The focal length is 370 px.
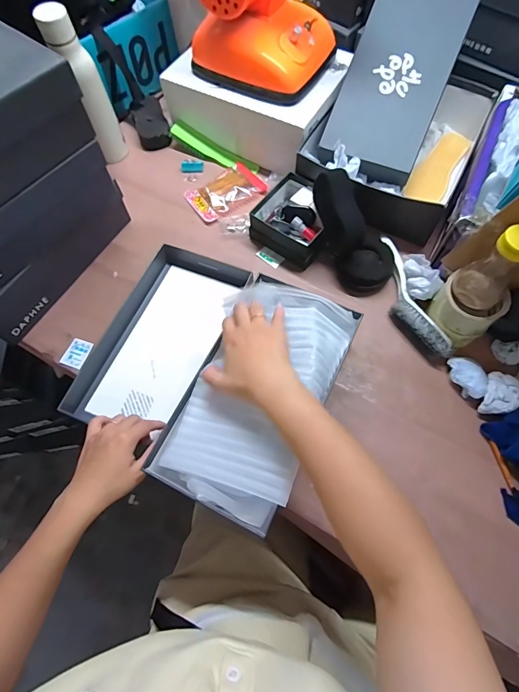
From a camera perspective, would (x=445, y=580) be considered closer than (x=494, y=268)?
Yes

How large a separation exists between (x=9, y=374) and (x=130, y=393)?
1.539 feet

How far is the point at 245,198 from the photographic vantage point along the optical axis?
2.220ft

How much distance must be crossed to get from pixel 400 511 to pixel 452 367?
299mm

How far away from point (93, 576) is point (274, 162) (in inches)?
45.00

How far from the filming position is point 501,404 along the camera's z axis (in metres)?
0.49

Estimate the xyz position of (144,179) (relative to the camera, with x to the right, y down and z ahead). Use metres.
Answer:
(-0.221, -0.321, 0.706)

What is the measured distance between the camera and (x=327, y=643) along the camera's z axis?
0.41m

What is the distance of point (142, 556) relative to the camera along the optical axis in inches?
41.97

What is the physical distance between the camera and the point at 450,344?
52.6 centimetres

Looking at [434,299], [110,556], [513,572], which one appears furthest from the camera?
[110,556]

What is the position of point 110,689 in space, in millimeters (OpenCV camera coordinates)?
(-105, 243, 261)

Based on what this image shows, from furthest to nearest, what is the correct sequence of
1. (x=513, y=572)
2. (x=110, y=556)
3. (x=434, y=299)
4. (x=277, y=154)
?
(x=110, y=556) → (x=277, y=154) → (x=434, y=299) → (x=513, y=572)

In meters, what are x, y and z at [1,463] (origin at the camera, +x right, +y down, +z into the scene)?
(-0.806, 0.368, 1.157)

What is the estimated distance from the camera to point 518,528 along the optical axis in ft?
1.48

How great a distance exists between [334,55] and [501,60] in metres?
0.29

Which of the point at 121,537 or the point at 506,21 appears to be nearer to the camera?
the point at 506,21

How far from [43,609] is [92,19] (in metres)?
0.89

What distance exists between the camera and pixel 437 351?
1.733 ft

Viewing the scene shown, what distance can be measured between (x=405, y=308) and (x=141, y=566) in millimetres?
1022

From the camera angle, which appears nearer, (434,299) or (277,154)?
(434,299)

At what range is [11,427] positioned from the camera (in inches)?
39.45

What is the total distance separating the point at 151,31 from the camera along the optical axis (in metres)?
0.73
